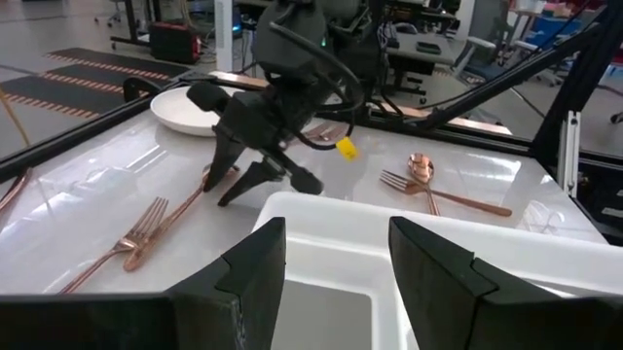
### A rangefinder aimed at the fork at [141, 229] accidentally measured the spoon at [421, 164] instead. Is the resulting reading for the fork at [141, 229] too low or too high? Answer in JSON.
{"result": "too high"}

### From the camera's view, to catch the spoon at [421, 164] before it topples sideways into the fork at [141, 229], put the support on its right or left side? Answer in JSON.
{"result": "left"}

### Judging sizes from this photo as if everything were the same distance away, would you underestimate or overestimate the size of the spoon at [421, 164] relative to the fork at [141, 229]? Answer in JSON.
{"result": "underestimate"}

### After rotating the photo 90 degrees clockwise, is the fork at [141, 229] lower or higher than the spoon at [421, 164]? Answer in JSON.
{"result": "higher"}

